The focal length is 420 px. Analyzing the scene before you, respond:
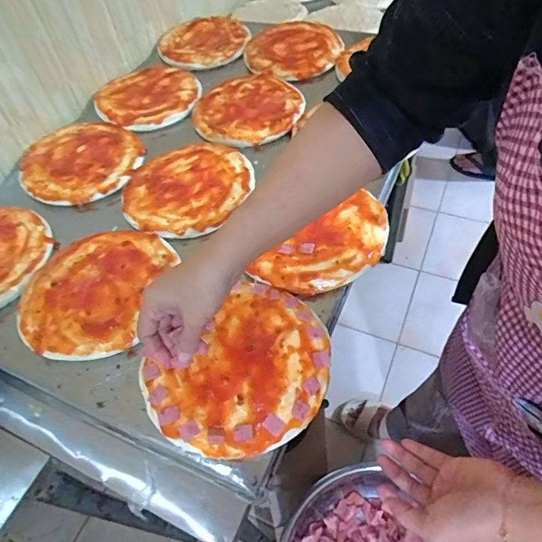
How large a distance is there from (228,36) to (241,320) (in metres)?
0.729

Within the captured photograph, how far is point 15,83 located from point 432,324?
1256 millimetres

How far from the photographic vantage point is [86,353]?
47.7cm

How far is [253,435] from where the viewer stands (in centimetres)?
40.1

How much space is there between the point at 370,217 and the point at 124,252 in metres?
0.332

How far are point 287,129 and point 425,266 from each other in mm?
962

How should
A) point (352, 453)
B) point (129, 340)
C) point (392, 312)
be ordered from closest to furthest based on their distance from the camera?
point (129, 340)
point (352, 453)
point (392, 312)

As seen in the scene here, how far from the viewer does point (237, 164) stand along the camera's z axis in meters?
0.666

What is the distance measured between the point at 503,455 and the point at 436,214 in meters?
1.123

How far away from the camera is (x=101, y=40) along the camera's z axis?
892 millimetres

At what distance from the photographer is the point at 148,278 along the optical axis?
21.32 inches

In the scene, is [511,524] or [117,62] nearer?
[511,524]

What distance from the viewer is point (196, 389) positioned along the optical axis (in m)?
0.434

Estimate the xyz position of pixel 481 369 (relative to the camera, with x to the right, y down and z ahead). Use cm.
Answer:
(21.0, 9.8, 42.1)

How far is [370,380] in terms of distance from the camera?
124.1 cm

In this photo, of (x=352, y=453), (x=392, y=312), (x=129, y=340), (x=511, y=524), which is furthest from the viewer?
(x=392, y=312)

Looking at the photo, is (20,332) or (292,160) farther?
(20,332)

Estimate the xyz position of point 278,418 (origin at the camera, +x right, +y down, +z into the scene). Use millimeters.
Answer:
(7, 142, 407)

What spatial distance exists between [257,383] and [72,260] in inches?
12.43

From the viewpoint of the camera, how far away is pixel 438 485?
0.396 metres

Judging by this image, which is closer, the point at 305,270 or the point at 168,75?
the point at 305,270

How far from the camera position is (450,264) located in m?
1.491

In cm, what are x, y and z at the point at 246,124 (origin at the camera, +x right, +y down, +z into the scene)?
(-4.3, -25.4, 73.3)
